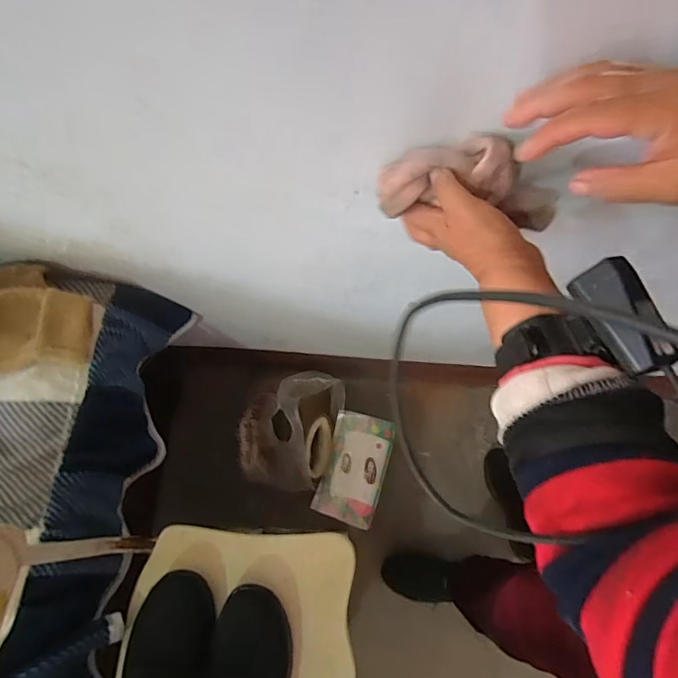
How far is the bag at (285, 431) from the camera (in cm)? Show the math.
Endpoints: (291, 374), (291, 491)
Actual span ≈ 23.6 cm
Span in pixels = 491 - 374 = 117 px
Focal length ≈ 450 px
Distance from the camera = focal length · actual span / span in pixels = 450 · 23.6 / 117 = 90.8 cm
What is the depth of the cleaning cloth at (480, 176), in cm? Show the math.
Endpoints: (377, 181), (556, 197)
Actual span ≈ 14.6 cm
Span in pixels = √((556 - 377)² + (197 - 181)²) = 180 px
Distance from the camera = focal length · actual span / span in pixels = 450 · 14.6 / 180 = 36.5 cm
